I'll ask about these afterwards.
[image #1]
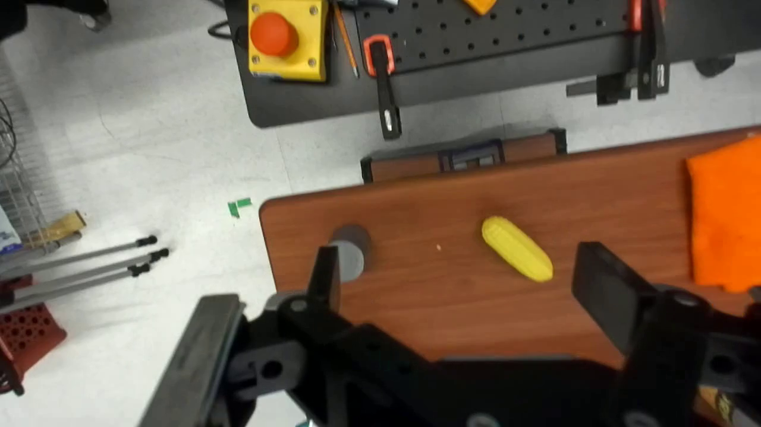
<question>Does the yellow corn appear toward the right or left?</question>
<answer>Right</answer>
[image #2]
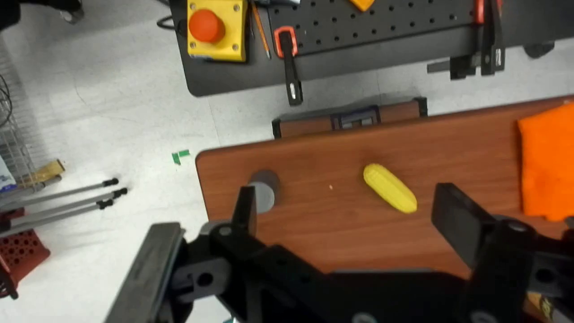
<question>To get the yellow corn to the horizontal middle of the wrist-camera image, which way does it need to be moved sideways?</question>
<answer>Left</answer>
